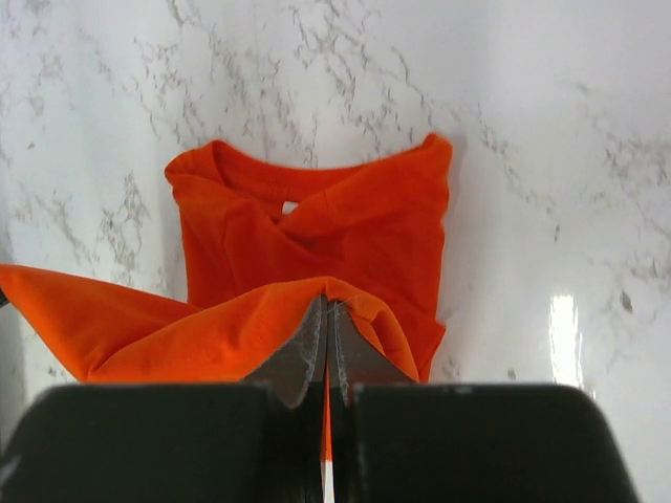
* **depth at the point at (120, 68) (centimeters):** 38.5
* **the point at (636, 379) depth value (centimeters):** 24.0
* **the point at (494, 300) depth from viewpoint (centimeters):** 26.8
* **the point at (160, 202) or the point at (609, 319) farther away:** point at (160, 202)
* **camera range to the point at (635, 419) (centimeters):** 24.1
